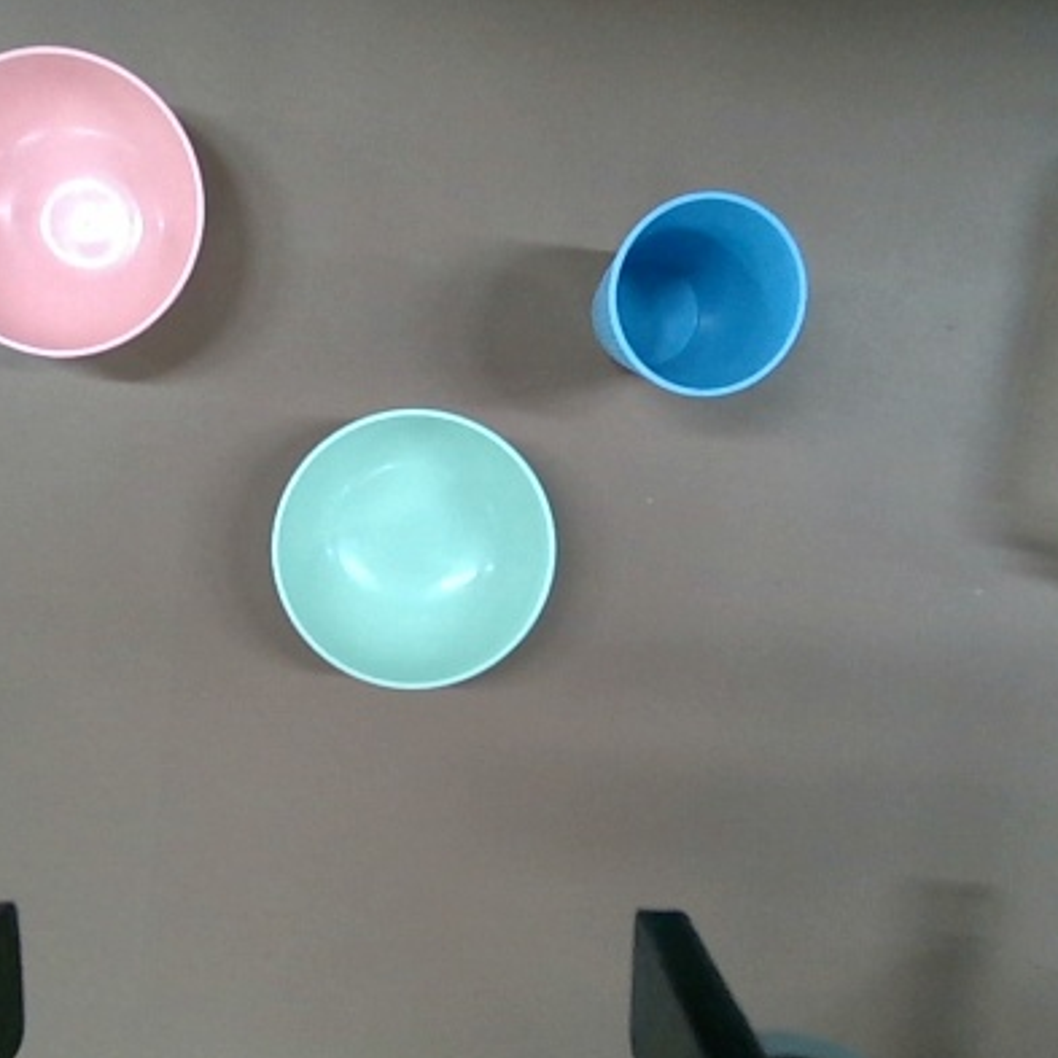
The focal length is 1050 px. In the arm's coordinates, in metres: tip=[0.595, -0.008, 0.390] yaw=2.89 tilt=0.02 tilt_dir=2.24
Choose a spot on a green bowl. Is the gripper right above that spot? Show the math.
Green bowl: at (413, 529)
Going straight down, the gripper lands at: (367, 574)
Offset right in the image ~ 0.024 m
Offset up in the image ~ 0.024 m
Image right, in the arm's axes = (cos(yaw), sin(yaw)) = (cos(2.89), sin(2.89)) = (-0.969, 0.249)
Image up, in the arm's axes = (-sin(yaw), cos(yaw)) = (-0.249, -0.969)
Move = offset right * image right + offset up * image up = 0.024 * (-0.969, 0.249) + 0.024 * (-0.249, -0.969) = (-0.029, -0.017) m
Target = tip + move = (0.595, -0.008) + (-0.029, -0.017) = (0.566, -0.025) m
Length of the move = sqrt((-0.029)**2 + (-0.017)**2) = 0.034 m
Lined up (within 0.02 m)? 0.034 >= 0.02, so no
